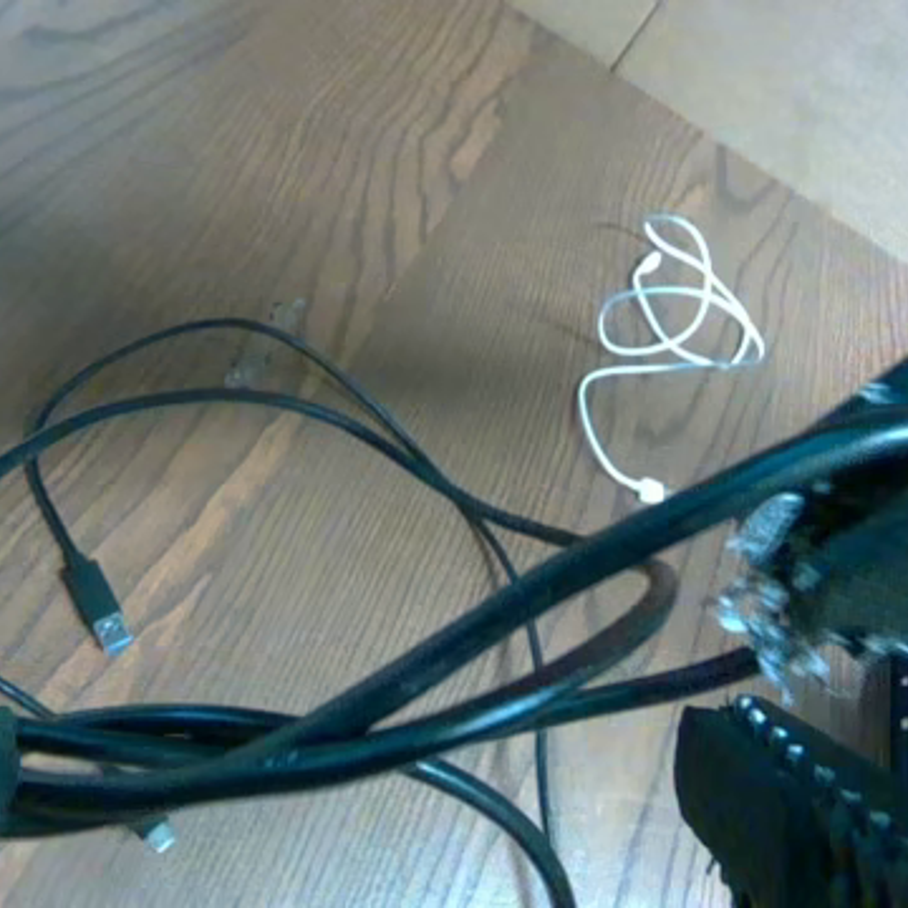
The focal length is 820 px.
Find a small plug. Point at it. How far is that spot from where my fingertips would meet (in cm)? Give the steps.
Where the fingertips would meet: pixel (343, 745), depth ≈ 9.5 cm
Small plug: pixel (84, 581), depth ≈ 35.5 cm
Forward = object depth − fingertip depth = 35.5 − 9.5 = 26.0 cm
Right of the fingertips ≈ -11.5 cm
Down from the fingertips ≈ 2.1 cm
Total distance = √(forward² + right² + down²) = √(26.0² + (-11.5)² + 2.1²) = 28.5 cm
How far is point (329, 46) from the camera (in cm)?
62.7
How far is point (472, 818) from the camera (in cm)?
36.9
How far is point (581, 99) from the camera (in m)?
0.721
